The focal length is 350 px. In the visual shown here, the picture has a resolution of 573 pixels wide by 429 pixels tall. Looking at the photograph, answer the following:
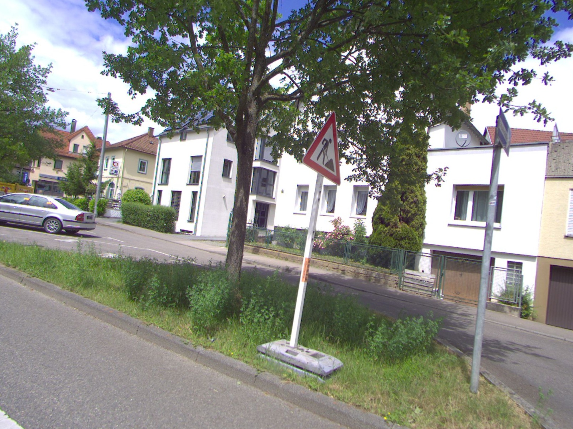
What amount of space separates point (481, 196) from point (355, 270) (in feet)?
19.1

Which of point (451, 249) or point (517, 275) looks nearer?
point (517, 275)

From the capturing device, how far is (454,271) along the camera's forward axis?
14.1 metres

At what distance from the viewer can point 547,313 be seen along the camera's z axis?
1177 cm

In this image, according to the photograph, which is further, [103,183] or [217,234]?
[103,183]

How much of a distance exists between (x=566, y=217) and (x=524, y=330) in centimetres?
557

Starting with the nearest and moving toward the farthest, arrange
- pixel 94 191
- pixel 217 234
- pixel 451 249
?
pixel 451 249 → pixel 217 234 → pixel 94 191

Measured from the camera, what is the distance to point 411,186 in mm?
6627

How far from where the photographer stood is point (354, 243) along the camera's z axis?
15.2m

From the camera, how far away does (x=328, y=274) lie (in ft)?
46.2

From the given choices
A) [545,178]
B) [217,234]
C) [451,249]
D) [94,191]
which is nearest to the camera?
[545,178]

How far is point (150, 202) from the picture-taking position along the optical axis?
31.0 m

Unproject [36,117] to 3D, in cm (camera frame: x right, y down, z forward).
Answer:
(-1425, -536, 2114)

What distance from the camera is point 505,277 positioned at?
1259 centimetres

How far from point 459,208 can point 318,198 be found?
24.7 ft

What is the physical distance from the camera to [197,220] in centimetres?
2757

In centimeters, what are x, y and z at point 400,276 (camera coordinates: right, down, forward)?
(428, 222, 1293)

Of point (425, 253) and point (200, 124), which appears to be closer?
point (200, 124)

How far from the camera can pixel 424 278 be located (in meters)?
14.5

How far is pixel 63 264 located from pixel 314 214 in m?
13.8

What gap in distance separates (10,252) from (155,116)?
154 inches

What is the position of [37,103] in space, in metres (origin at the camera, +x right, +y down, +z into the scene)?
(-13.43, -5.75, 20.03)

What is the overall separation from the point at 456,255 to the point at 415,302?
16.1 feet
